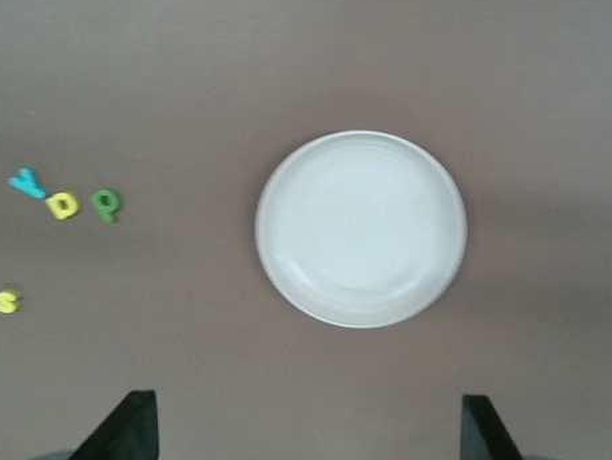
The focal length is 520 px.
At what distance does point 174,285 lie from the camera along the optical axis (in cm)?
56.3

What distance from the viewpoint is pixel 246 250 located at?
54.2 centimetres

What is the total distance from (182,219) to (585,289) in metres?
0.42

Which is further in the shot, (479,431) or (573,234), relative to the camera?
(573,234)

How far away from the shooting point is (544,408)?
1.814ft

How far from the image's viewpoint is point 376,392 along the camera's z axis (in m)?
0.57

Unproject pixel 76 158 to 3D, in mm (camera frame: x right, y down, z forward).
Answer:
(-228, -72, 534)

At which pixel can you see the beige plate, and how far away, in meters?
(360,227), 0.516 meters

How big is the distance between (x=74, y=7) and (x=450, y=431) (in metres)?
0.58

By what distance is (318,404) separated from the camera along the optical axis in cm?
58.5

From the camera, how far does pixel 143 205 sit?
540 mm

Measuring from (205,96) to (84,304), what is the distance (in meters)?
0.27

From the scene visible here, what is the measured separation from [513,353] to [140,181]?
0.43 m

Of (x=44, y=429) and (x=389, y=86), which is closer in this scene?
(x=389, y=86)

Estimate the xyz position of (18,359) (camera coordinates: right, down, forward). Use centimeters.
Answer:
(-32.5, 14.6, 61.3)

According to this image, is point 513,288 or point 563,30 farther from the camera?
point 513,288

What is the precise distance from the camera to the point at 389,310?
529mm

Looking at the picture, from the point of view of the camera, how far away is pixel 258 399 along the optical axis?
23.33 inches
